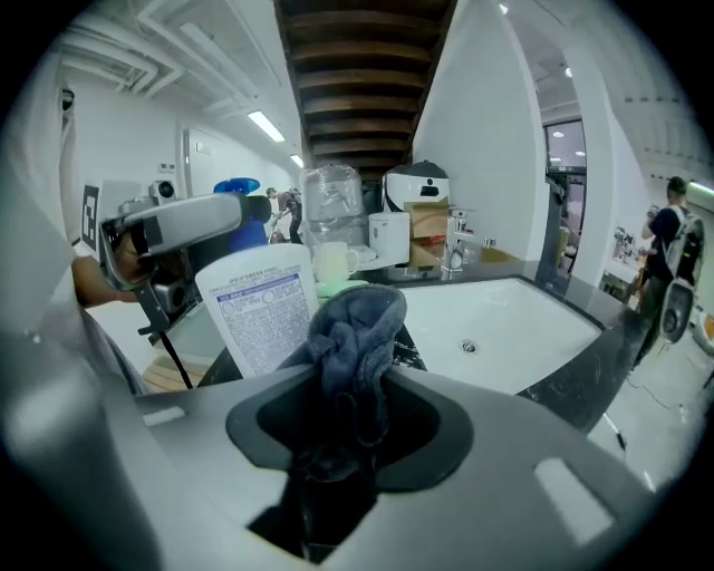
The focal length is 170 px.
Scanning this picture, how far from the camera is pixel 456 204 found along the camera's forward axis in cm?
127.7

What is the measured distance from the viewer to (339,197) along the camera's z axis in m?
1.28

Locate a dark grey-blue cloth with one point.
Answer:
(354,329)

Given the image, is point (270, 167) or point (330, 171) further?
point (270, 167)

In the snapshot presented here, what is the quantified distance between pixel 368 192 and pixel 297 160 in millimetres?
3311

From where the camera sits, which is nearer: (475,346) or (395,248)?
(475,346)

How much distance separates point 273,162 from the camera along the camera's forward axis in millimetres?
3335

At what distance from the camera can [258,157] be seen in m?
2.67

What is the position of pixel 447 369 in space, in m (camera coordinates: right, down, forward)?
(0.220, 0.209, 0.343)

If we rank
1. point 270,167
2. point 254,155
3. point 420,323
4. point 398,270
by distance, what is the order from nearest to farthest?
point 420,323 < point 398,270 < point 254,155 < point 270,167

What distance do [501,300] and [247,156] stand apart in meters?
3.77

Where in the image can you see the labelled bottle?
(262,308)

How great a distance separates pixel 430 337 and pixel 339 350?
0.37 meters

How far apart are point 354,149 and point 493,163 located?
5.177 feet

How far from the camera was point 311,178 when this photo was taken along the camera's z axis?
1215mm

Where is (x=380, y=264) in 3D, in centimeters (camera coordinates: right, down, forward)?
(16.8, -10.9, 107.4)

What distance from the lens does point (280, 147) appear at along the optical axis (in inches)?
124.82

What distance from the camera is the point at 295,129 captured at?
2.41 meters

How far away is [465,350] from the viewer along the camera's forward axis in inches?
14.92
